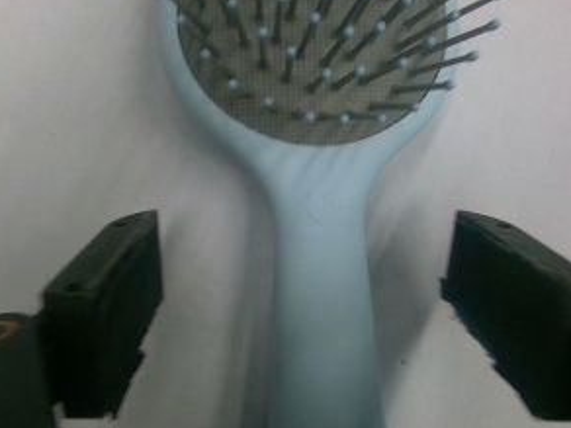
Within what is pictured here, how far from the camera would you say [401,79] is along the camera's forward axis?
3.74 inches

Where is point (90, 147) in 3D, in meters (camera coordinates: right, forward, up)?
(-0.051, 0.108, 0.017)

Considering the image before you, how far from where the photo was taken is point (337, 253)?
9.1cm

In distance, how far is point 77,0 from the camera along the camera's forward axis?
0.111 m

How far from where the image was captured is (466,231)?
0.086 m

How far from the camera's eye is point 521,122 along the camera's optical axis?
4.79 inches

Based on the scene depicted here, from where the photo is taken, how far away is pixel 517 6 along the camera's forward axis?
125 mm

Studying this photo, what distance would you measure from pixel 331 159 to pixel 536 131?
0.222 feet

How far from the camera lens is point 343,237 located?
9.2cm

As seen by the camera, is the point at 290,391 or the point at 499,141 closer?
the point at 290,391

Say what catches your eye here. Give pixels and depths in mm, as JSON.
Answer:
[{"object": "brush handle", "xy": [323, 270], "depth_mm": 90}]

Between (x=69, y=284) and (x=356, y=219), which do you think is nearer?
(x=69, y=284)

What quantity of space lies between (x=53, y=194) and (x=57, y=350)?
5.8 cm

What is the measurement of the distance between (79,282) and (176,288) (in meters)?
0.047

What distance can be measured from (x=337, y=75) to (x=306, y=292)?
48 mm

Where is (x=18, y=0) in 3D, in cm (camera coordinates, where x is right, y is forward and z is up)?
(-7.2, 11.0, 5.7)

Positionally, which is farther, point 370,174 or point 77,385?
point 370,174

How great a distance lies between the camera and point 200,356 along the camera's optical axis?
10.7 cm
